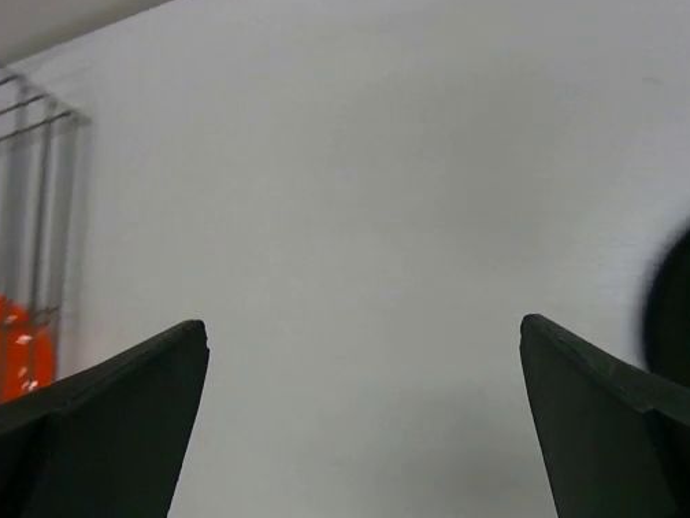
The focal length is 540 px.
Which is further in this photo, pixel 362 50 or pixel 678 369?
pixel 362 50

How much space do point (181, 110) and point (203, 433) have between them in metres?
0.271

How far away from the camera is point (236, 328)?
0.412 metres

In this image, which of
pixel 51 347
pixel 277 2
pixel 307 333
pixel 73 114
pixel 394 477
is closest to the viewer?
pixel 394 477

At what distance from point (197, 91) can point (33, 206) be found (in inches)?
9.10

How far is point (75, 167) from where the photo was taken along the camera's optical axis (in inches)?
21.33

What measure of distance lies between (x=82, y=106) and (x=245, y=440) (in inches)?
14.77

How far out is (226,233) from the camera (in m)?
0.431

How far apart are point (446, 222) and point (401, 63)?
4.73 inches

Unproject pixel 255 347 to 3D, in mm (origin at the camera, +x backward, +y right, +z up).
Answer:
(-401, -65, -64)

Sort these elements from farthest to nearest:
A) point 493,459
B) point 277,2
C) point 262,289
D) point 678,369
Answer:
point 277,2
point 262,289
point 493,459
point 678,369

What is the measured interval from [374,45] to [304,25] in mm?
70

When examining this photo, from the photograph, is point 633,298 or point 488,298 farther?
point 488,298

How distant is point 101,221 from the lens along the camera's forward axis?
51.1 centimetres

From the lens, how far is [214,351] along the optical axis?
420 millimetres

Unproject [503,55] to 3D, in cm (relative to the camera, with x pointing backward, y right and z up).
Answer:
(-33.6, 10.0, 12.9)

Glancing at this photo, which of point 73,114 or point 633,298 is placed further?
point 73,114

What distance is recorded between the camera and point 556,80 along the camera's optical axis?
1.036 ft

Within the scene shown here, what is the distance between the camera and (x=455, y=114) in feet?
1.136

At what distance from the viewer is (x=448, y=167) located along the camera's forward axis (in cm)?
34.4

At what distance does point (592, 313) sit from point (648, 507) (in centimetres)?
23.2

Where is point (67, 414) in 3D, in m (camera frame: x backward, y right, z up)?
(-0.087, -0.043, -0.024)

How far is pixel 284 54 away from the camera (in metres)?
0.429
